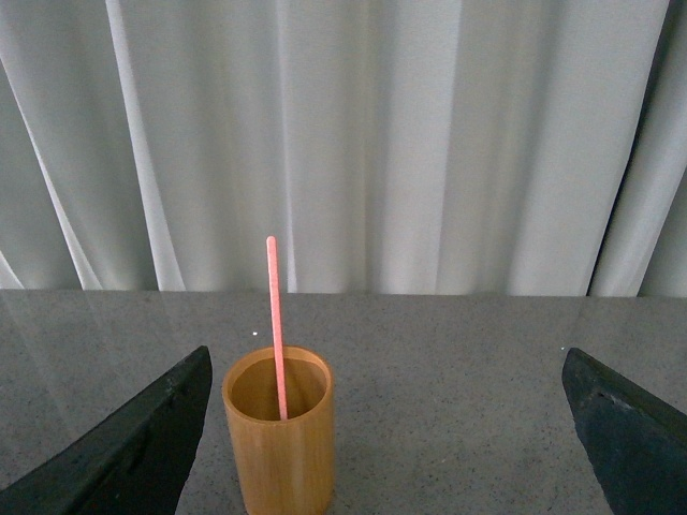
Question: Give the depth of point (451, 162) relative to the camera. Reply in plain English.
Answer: The distance from the camera to point (451, 162) is 53.1 centimeters.

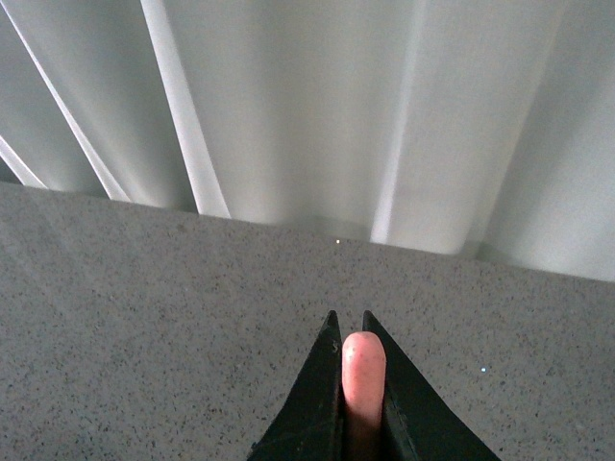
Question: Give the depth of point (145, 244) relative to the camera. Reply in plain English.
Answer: The distance from the camera to point (145, 244) is 40.6 centimeters.

